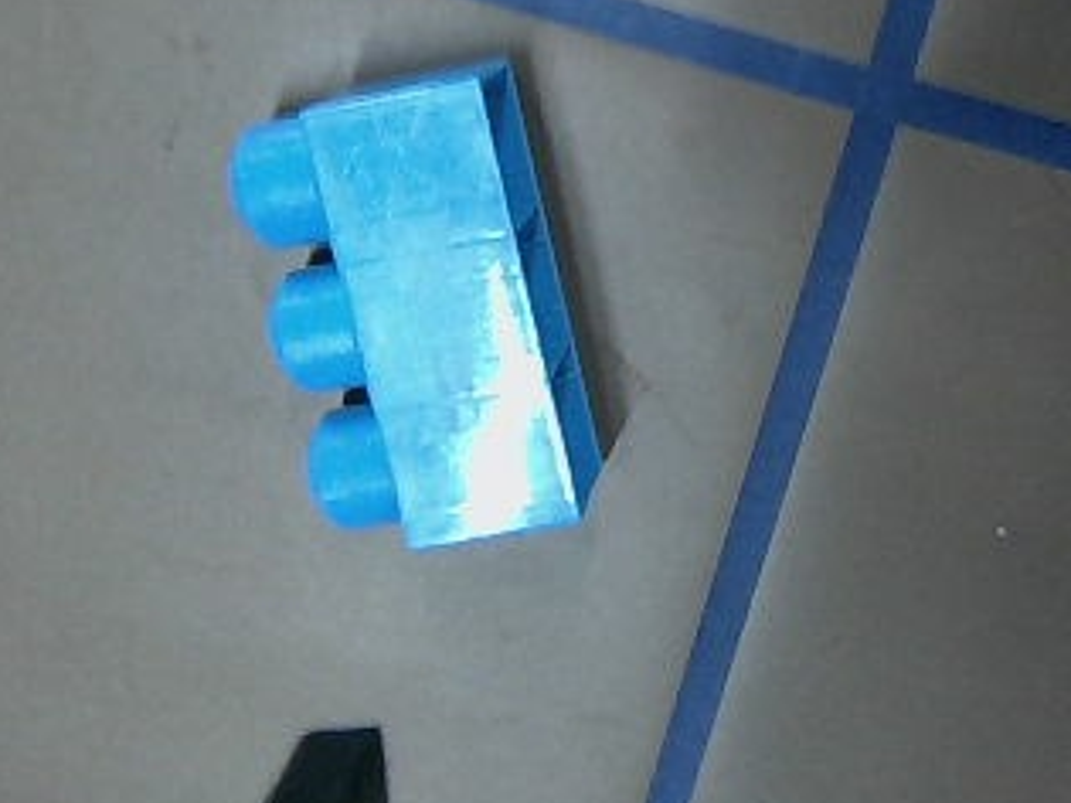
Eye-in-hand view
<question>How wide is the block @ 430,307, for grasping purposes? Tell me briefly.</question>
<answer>5.9 cm</answer>
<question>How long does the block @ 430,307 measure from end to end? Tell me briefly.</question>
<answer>Approximately 9.5 cm.</answer>
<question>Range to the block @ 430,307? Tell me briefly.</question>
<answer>31.7 cm from the camera.</answer>
